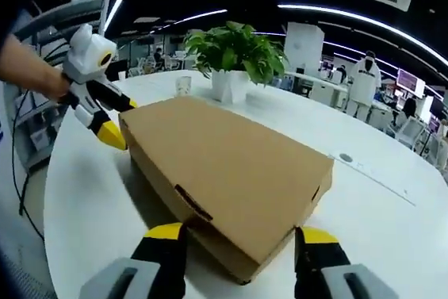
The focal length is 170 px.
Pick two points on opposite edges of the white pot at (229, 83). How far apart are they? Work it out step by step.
Real span: about 13.3 cm
Opposite edges: (212, 86), (247, 86)
Apparent span = 247 - 212 = 35 px
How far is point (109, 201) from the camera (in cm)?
18.0
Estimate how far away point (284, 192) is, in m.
0.114
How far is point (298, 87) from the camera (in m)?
3.865
